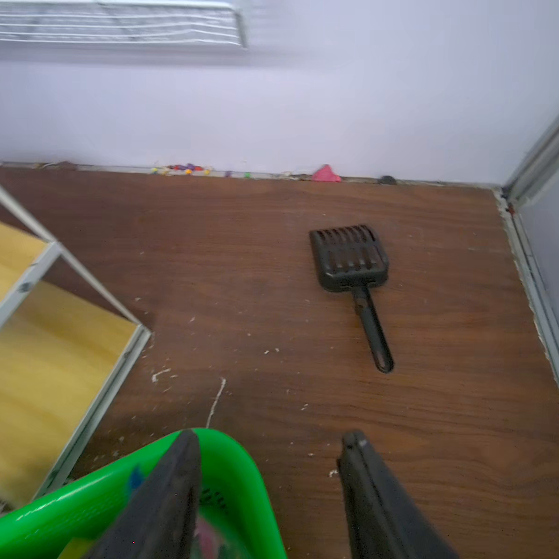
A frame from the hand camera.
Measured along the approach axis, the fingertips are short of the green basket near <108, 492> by 10.4 cm.
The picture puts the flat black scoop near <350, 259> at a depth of 44.2 cm.
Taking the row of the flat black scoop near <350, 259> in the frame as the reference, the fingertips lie below it.
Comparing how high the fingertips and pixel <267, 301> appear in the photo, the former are lower.
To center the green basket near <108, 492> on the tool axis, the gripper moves 14.3 cm to the left and 20.0 cm down.
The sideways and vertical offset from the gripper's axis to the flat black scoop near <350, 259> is 11.3 cm to the right and 9.4 cm down.
